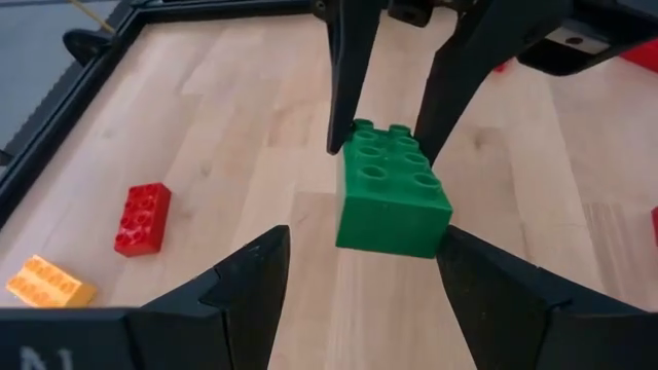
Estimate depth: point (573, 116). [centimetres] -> Around 30.8cm
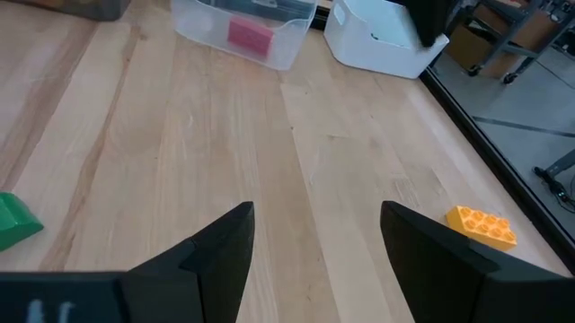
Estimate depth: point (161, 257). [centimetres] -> Around 6.5cm
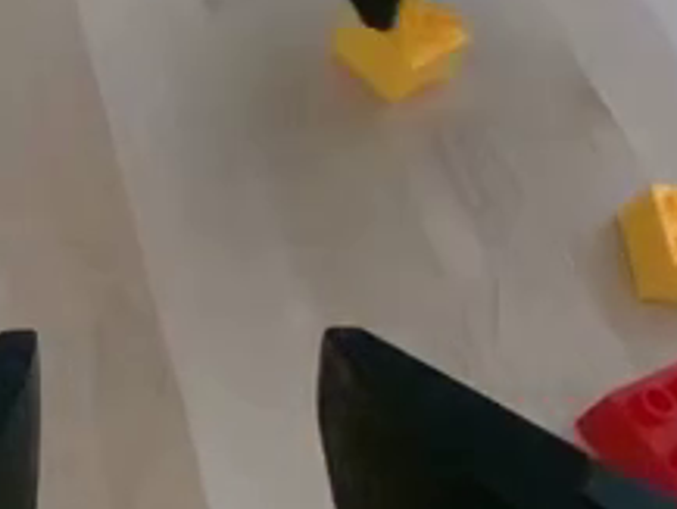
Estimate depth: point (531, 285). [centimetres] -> Around 32.0cm
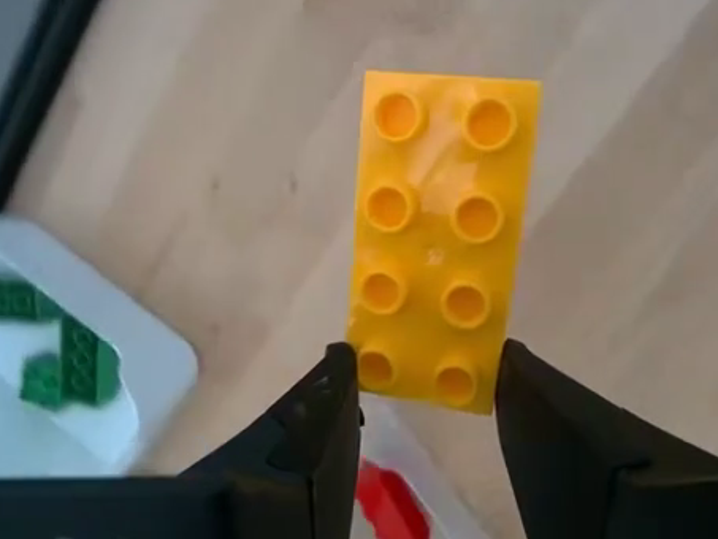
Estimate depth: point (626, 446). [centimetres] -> Around 6.0cm
